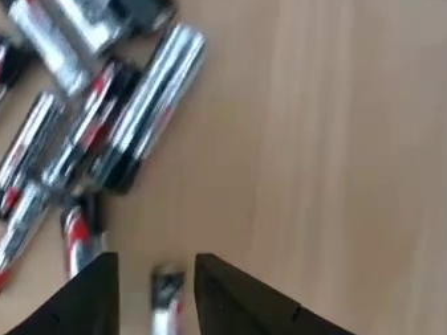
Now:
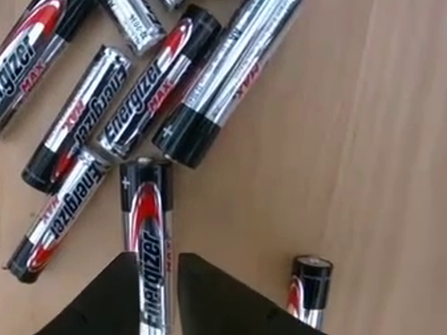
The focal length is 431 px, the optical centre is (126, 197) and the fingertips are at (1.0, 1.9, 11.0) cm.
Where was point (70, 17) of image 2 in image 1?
[10, 69]
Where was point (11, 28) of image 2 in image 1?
out of view
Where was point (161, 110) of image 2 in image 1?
[93, 145]
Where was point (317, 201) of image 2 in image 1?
[241, 217]
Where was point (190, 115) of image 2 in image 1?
[117, 149]
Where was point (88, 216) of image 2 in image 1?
[37, 241]
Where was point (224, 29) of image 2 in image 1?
[141, 74]
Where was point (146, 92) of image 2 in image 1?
[78, 131]
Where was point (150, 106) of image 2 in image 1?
[83, 142]
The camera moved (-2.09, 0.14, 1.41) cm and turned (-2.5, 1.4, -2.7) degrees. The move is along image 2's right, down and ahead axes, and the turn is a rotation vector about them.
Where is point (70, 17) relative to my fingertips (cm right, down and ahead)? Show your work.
In image 1: (10, 69)
Lens distortion: small
With the camera's turn undone = (10, 69) rotated by (2.5, -1.4, 2.7) degrees = (4, 42)
Shift in x = 4 - 70 = -66 px
Pixels from centre = 4 - 126 = -122 px
Depth = (focal length * move right - pixels from centre * move ahead) / shift = (431 * (-2.09) - (-122) * 1.41) / (-66) = (-900.79 - (-172.02)) / (-66) = -728.77 / (-66) = 11.0 cm
Right of the camera = (x - centre x) * depth / focal length = (70 - 126) * 11.0 / 431 = -1.4 cm
Down from the camera = (y - centre y) * depth / focal length = (17 - 197) * 11.0 / 431 = -4.6 cm
Offset = (right, down, depth) - fingertips = (-1.4, -4.6, 11.0) - (1.0, 1.9, 11.0) = (-2.4, -6.5, 0.0) cm
Is that point where the fingertips would close? no
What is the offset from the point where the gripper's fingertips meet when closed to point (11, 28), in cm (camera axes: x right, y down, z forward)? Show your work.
In image 1: out of view, so can't triangulate
Depth by eye ≈ 11.8 cm
Right of the camera = (x - centre x) * depth / focal length = (11 - 126) * 11.8 / 431 = -3.1 cm
Down from the camera = (y - centre y) * depth / focal length = (28 - 197) * 11.8 / 431 = -4.6 cm
Offset = (right, down, depth) - fingertips = (-3.1, -4.6, 11.8) - (1.0, 1.9, 11.0) = (-4.1, -6.5, 0.8) cm
Is that point where the fingertips would close? no
